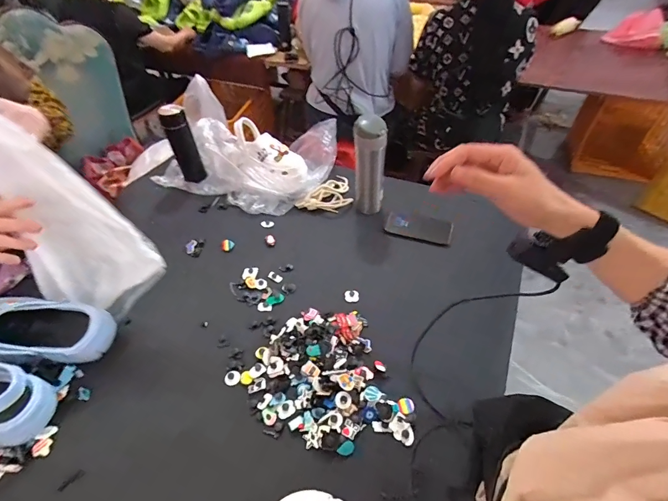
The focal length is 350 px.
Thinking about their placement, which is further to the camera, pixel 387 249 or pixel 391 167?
pixel 391 167

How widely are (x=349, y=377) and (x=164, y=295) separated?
0.404m

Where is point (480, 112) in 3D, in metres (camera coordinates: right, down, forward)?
(0.601, -0.567, 1.451)

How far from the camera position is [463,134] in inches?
58.96

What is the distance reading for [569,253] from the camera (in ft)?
1.271

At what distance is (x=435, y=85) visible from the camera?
55.84 inches

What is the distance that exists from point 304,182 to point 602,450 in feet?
2.429

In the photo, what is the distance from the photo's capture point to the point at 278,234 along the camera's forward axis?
31.71 inches

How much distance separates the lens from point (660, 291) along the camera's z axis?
345mm

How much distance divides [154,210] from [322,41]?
81.6 centimetres

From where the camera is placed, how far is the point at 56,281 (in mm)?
618

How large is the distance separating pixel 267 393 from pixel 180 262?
35.7cm

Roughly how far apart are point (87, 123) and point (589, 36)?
2.536 metres

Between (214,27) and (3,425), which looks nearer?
(3,425)

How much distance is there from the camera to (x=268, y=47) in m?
1.755

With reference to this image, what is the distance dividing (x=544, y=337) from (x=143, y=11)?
2747mm

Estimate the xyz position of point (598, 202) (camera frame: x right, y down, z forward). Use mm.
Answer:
(1590, -288, 2128)

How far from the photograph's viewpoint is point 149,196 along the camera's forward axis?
0.872 metres

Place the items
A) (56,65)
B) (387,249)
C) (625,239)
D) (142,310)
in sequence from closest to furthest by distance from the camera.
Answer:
(625,239) < (142,310) < (387,249) < (56,65)

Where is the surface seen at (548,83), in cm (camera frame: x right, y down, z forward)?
(98.9, -76.7, 163.1)

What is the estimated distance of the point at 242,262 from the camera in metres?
0.764

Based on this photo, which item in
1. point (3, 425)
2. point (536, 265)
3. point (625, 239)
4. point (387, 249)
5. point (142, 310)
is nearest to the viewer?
point (625, 239)

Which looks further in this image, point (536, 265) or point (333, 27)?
point (333, 27)
